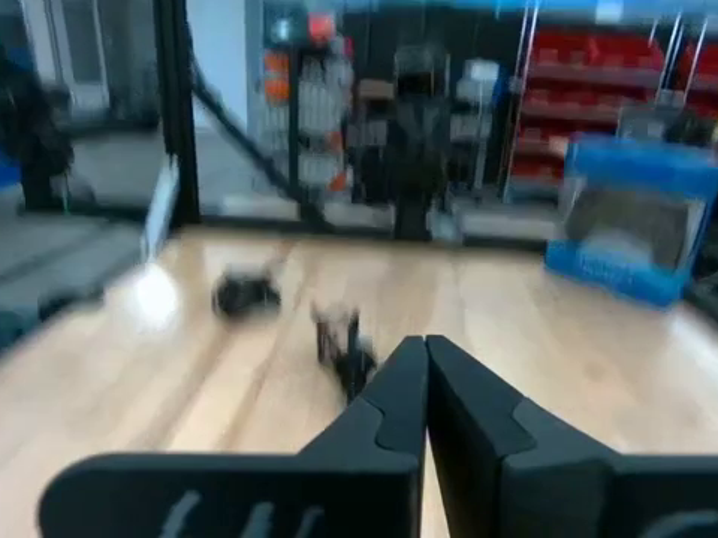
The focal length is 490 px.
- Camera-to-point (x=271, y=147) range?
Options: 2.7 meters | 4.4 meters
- 2.7 meters
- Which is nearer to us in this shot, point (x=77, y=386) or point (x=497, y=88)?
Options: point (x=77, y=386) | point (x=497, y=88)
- point (x=77, y=386)
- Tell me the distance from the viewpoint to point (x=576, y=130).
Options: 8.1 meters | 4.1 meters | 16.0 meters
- 4.1 meters
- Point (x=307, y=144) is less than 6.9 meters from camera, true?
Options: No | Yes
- Yes
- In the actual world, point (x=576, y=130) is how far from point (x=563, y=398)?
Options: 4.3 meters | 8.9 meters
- 4.3 meters
